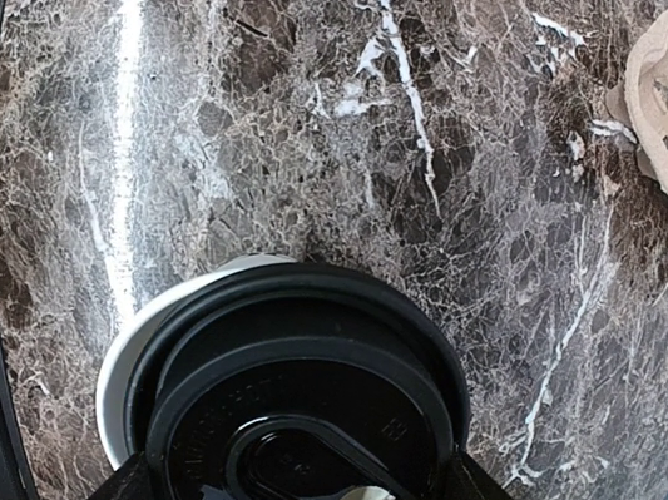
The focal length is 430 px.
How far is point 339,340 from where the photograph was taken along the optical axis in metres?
0.08

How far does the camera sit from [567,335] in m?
0.24

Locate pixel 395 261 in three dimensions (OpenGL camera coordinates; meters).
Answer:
(0.031, -0.006, -0.215)

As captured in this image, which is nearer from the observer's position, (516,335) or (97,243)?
(97,243)

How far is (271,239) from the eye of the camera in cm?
20.5

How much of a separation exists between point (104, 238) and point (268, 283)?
0.477 feet

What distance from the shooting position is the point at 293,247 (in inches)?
8.16

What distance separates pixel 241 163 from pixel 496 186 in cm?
13.2

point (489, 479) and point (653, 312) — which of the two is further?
point (653, 312)

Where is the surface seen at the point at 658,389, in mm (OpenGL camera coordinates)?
(261, -107, -263)

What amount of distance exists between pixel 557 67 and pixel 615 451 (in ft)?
0.94

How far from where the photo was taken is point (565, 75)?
0.21m

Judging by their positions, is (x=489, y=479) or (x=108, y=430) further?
(x=108, y=430)

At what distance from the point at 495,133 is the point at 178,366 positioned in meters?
0.20

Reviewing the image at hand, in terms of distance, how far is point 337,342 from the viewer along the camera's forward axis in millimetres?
80

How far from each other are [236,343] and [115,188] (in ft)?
0.49

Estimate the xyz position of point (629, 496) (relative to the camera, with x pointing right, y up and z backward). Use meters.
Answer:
(0.276, -0.220, -0.284)

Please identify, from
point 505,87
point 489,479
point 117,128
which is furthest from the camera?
point 505,87

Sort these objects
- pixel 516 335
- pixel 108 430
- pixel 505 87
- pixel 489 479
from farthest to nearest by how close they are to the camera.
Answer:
pixel 516 335 > pixel 505 87 > pixel 108 430 > pixel 489 479

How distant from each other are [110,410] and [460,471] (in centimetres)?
8.7

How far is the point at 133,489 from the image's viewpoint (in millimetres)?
70

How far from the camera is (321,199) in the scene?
8.08 inches

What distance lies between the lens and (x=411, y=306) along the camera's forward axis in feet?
0.31
